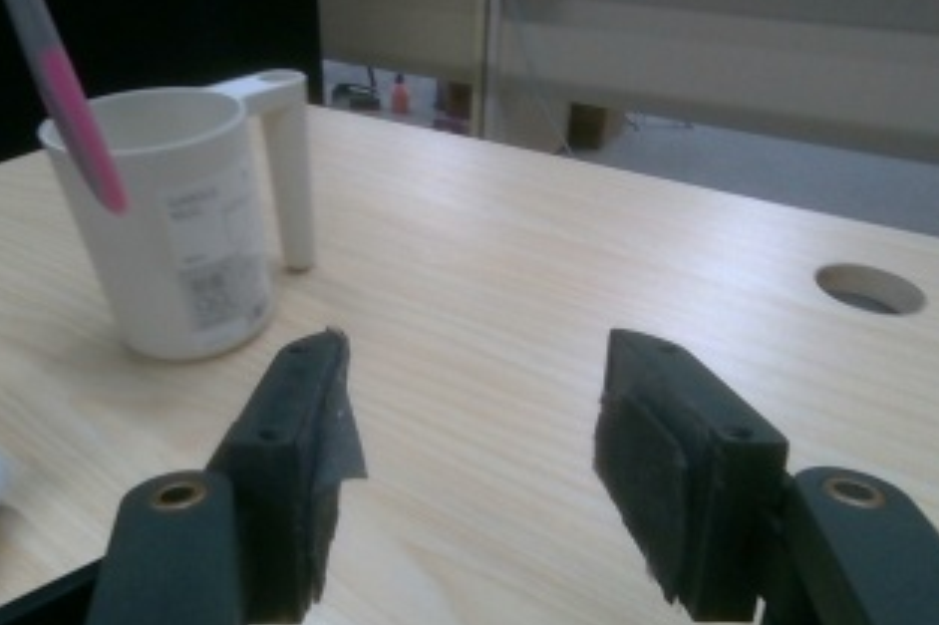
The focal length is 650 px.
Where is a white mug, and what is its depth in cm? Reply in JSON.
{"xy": [177, 258], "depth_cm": 24.7}
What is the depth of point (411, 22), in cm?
149.6
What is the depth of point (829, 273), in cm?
34.0
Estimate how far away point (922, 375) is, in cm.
27.1
